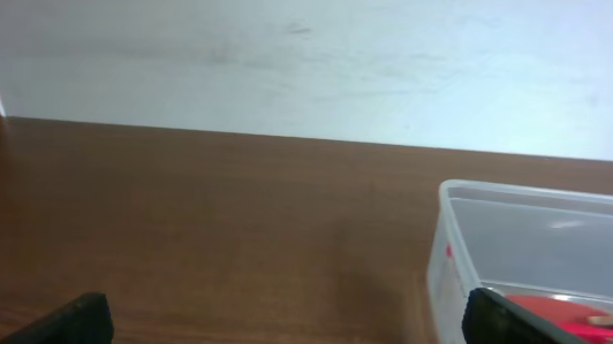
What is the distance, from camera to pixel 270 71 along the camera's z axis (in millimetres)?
589

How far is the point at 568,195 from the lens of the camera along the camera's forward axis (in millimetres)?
312

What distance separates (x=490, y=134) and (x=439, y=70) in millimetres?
141

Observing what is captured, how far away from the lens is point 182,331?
283 millimetres

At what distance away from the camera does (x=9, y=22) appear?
57.0 centimetres

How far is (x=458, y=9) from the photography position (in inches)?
21.12

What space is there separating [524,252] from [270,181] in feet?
0.97

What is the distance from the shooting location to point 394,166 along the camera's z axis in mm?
563

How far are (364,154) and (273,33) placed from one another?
230 millimetres

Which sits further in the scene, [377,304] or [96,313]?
[377,304]

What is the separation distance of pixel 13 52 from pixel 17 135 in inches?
5.51

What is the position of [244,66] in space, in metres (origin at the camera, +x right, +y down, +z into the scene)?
(-0.097, -0.166, 0.585)

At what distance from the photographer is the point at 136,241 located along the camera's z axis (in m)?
0.37

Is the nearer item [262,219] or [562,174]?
[262,219]

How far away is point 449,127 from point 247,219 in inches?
15.01

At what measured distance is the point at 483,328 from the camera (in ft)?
0.29

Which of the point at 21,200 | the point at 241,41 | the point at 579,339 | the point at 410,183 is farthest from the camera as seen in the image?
the point at 241,41

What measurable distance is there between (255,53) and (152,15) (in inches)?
6.45

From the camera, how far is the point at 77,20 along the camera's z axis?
0.56m

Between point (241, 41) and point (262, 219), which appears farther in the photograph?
point (241, 41)

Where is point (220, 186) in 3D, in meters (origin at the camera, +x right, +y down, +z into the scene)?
(-0.111, 0.019, 0.477)

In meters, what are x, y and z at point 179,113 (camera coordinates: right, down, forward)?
(-0.216, -0.099, 0.627)

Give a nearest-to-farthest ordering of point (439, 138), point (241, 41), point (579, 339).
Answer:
point (579, 339)
point (241, 41)
point (439, 138)
